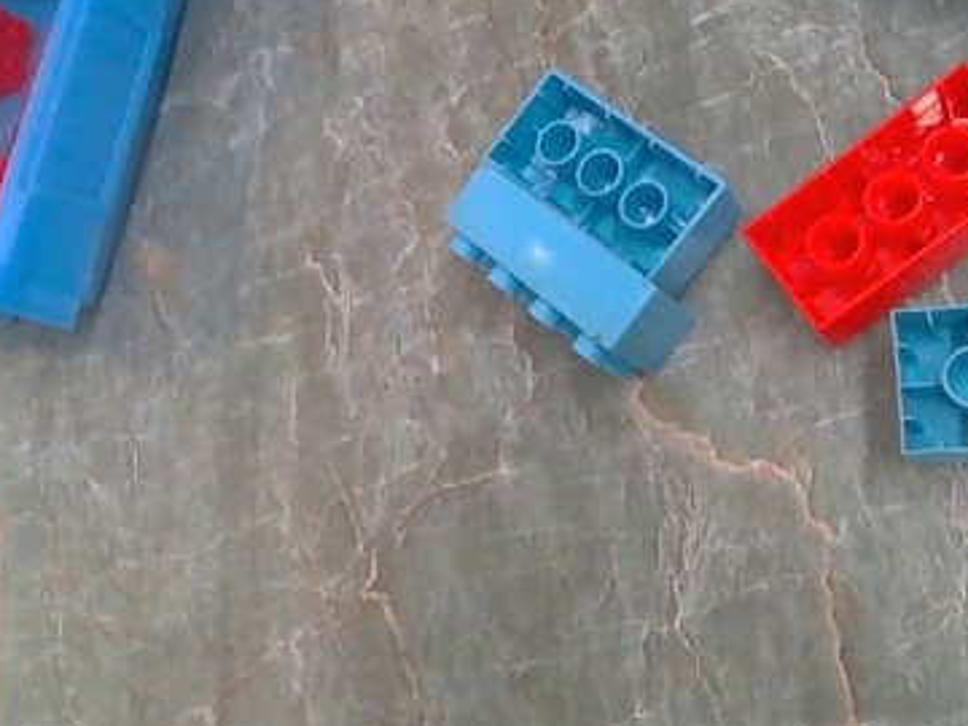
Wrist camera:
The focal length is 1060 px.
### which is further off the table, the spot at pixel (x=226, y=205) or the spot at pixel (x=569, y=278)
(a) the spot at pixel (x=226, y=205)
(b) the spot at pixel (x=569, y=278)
(b) the spot at pixel (x=569, y=278)

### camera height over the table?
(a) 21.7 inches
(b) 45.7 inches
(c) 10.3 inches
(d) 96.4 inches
(c) 10.3 inches

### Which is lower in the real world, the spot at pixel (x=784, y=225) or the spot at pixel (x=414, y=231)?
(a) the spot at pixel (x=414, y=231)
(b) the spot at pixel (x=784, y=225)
(a) the spot at pixel (x=414, y=231)

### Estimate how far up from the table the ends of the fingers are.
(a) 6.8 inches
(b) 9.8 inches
(a) 6.8 inches

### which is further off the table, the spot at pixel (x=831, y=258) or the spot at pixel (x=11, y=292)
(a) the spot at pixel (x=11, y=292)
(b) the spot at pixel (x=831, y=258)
(a) the spot at pixel (x=11, y=292)

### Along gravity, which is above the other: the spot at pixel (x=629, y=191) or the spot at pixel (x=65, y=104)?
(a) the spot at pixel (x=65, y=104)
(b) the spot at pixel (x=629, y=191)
(a) the spot at pixel (x=65, y=104)

